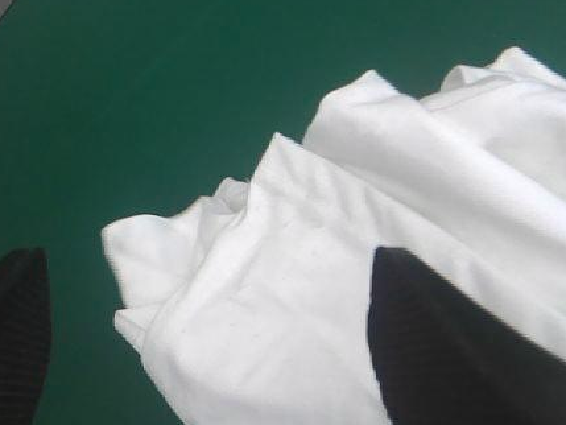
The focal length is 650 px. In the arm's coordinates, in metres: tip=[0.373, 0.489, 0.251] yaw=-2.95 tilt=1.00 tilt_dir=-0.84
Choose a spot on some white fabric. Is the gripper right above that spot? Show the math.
White fabric: pixel (243, 317)
Where the gripper would land: (465, 365)
Offset right in the picture ≈ -0.060 m
Offset up in the picture ≈ 0.014 m
Picture right, in the arm's axes = (cos(yaw), sin(yaw)) = (cos(-2.95), sin(-2.95)) = (-0.982, -0.190)
Picture up, in the arm's axes = (-sin(yaw), cos(yaw)) = (0.190, -0.982)
Move = offset right · picture right + offset up · picture up = -0.060 · (-0.982, -0.190) + 0.014 · (0.190, -0.982) = (0.062, -0.002) m
Goal = tip + move = (0.373, 0.489) + (0.062, -0.002) = (0.435, 0.487) m
Length of the move = √(0.062² + (-0.002)²) = 0.062 m
Lined up (within 0.02 m)? 0.062 ≥ 0.02, so no
